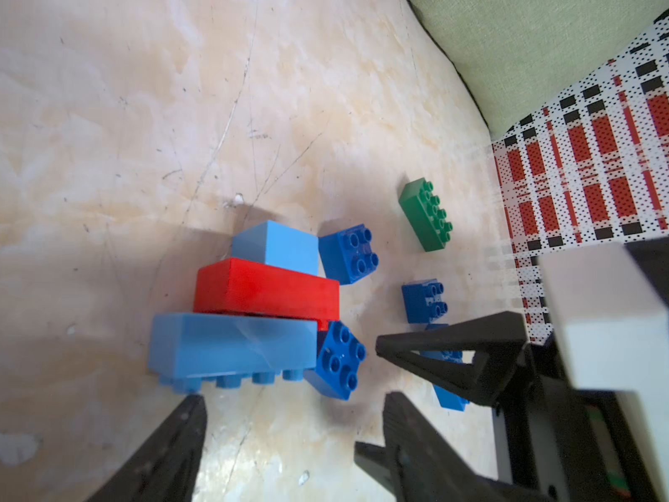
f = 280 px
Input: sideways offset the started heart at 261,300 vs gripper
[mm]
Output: Left by 13 millimeters
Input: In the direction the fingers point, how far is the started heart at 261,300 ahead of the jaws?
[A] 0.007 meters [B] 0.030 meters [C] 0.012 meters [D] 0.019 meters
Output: B
